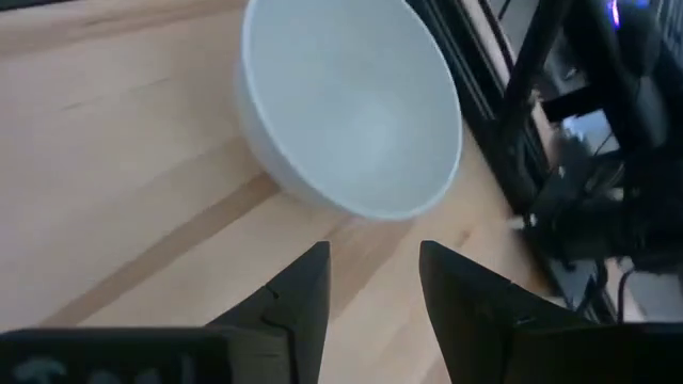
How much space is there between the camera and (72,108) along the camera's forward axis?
0.17m

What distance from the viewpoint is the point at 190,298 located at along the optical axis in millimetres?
183

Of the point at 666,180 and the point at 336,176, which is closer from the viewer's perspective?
the point at 336,176

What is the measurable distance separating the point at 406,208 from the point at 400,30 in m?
0.12

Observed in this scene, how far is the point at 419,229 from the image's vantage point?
29.4cm

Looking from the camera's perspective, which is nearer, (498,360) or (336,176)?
(498,360)

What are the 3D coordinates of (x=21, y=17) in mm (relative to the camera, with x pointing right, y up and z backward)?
(-154, 85, -166)

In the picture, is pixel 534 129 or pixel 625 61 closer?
pixel 534 129

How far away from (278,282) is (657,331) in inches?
2.44

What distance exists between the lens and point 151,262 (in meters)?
0.18

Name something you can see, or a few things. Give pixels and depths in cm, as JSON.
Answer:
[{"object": "white bowl", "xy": [358, 117], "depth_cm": 27.7}]

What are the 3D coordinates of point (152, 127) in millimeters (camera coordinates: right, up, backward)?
(-105, 37, -189)

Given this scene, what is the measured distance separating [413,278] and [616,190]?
0.25 metres

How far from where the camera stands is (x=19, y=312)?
0.14 m

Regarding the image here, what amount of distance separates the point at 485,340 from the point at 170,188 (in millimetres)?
174

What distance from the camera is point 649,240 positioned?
0.31 m

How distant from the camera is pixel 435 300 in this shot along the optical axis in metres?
0.09

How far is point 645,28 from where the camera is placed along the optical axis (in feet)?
1.68
